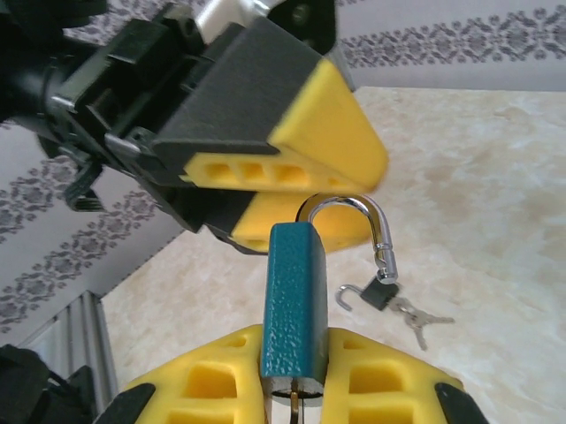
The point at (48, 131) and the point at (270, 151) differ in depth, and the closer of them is the point at (270, 151).
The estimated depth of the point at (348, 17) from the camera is 71.4 centimetres.
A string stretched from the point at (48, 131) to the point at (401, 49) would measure 66.6 centimetres.
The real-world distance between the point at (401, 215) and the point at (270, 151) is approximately 38.4 centimetres.
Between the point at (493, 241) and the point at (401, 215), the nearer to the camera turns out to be the point at (493, 241).
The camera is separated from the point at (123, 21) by 58.8 centimetres.
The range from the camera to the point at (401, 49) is 66.3 centimetres.
